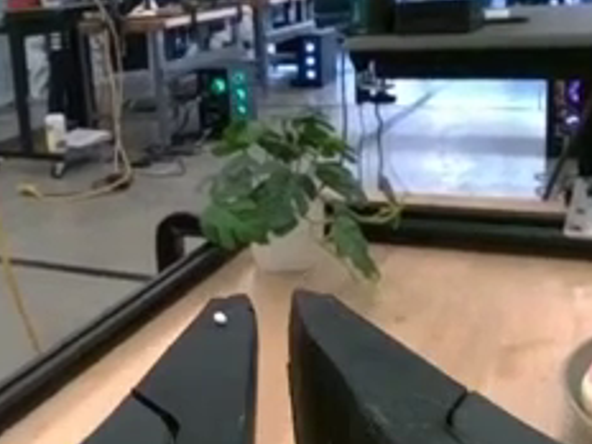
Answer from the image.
Which one's nearer, the point at (77,407) or the point at (243,424)? Answer in JSON. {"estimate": "point at (243,424)"}
Roughly how much farther back than the point at (542,49) is the point at (146,34) (m)? Answer in JSON. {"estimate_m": 3.090}
How much distance lies between the point at (483,236) and the point at (29,179), point to point (m)? Answer in JSON. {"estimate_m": 3.757}
Is it the case that the point at (29,179) is closer to the camera than the point at (483,236)? Answer in JSON. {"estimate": false}
How far into the scene is the point at (259,8), counting from the camera (m)? Answer in JSON. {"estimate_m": 4.666}
How far is the point at (259,8) located from the point at (542,49) (m)? Answer in JSON. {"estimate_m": 3.680}
